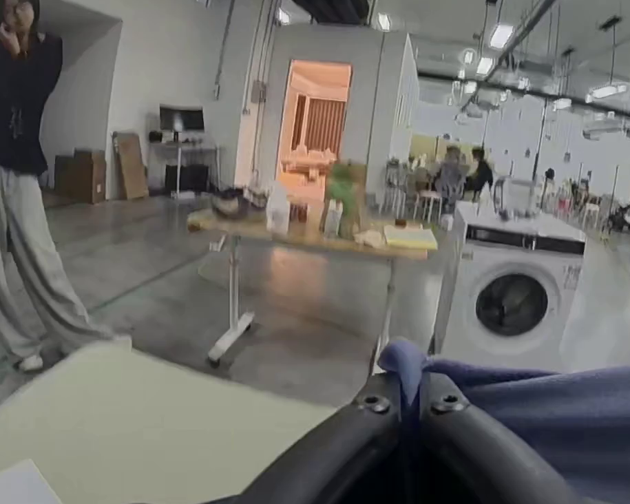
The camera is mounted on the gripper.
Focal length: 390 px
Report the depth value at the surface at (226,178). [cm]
Somewhere near 625.6 cm.
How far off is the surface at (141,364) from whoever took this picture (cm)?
Close to 87.5 cm.
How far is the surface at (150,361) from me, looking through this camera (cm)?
That's 89.4 cm.
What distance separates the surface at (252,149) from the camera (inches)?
Approximately 259.0 in.
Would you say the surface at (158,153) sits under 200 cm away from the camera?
No.
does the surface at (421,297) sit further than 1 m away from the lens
Yes.
